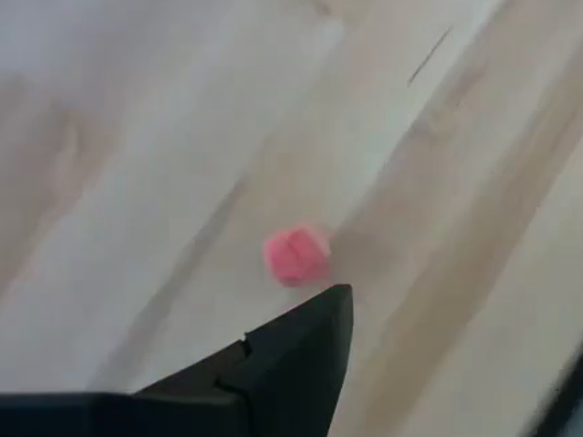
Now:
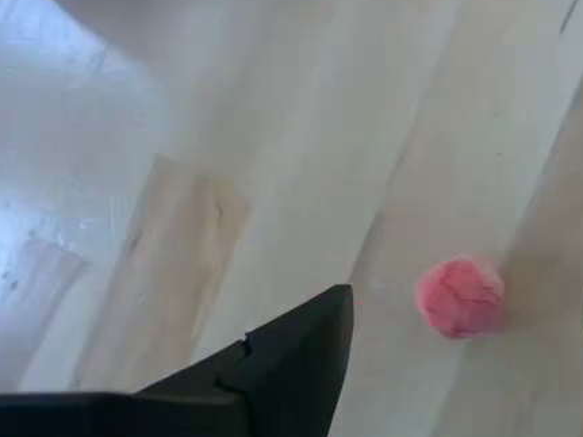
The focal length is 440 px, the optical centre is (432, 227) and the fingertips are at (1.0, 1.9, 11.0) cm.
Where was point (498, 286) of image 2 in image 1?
[326, 250]
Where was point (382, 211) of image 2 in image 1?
[245, 181]
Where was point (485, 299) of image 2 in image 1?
[316, 258]
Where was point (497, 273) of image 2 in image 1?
[327, 241]
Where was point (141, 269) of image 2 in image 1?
out of view
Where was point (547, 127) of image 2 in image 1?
[385, 147]
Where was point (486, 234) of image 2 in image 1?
[326, 213]
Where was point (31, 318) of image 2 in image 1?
out of view
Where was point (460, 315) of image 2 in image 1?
[297, 269]
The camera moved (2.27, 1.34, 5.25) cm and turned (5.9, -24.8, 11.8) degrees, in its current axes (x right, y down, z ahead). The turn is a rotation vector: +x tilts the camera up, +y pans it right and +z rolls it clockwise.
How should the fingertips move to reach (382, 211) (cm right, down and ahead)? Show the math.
In image 1: (245, 181)
Lens distortion: small
Without the rotation = (245, 181) rotated by (-5.9, 24.8, -11.8) degrees = (444, 246)
Disparity in x = 444 - 382 = 62 px
Pixels from centre = 444 - 432 = 12 px
Depth = (focal length * move right - pixels from centre * move ahead) / disparity = (440 * 2.27 - 12 * 5.25) / 62 = (998.8 - 63) / 62 = 935.8 / 62 = 15.1 cm
Right of the camera = (x - centre x) * depth / focal length = (382 - 432) * 15.1 / 440 = -1.7 cm
Down from the camera = (y - centre y) * depth / focal length = (211 - 227) * 15.1 / 440 = -0.5 cm
Offset = (right, down, depth) - fingertips = (-1.7, -0.5, 15.1) - (1.0, 1.9, 11.0) = (-2.7, -2.4, 4.1) cm
Between the fingers? no
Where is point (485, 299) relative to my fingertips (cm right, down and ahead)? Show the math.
In image 1: (316, 258)
Lens distortion: small
Without the rotation = (316, 258) rotated by (-5.9, 24.8, -11.8) degrees = (522, 307)
Disparity in x = 522 - 485 = 37 px
Pixels from centre = 522 - 432 = 90 px
Depth = (focal length * move right - pixels from centre * move ahead) / disparity = (440 * 2.27 - 90 * 5.25) / 37 = (998.8 - 472.5) / 37 = 526.3 / 37 = 14.2 cm
Right of the camera = (x - centre x) * depth / focal length = (485 - 432) * 14.2 / 440 = 1.7 cm
Down from the camera = (y - centre y) * depth / focal length = (299 - 227) * 14.2 / 440 = 2.3 cm
Offset = (right, down, depth) - fingertips = (1.7, 2.3, 14.2) - (1.0, 1.9, 11.0) = (0.7, 0.4, 3.2) cm
Between the fingers? no
